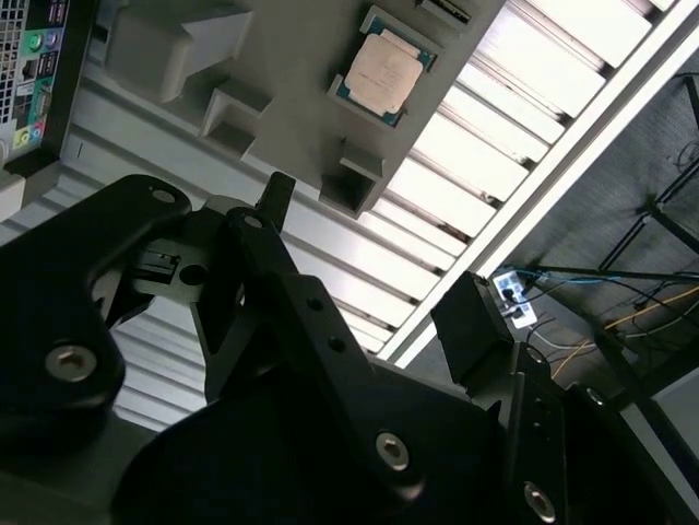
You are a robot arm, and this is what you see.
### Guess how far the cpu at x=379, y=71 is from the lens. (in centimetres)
28.8 centimetres

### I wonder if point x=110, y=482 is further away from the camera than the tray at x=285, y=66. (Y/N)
N

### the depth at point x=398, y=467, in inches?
2.4 inches

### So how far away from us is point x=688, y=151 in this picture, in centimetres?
114.4 centimetres

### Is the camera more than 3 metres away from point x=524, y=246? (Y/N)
N

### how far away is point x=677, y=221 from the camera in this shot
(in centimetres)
124.5 centimetres

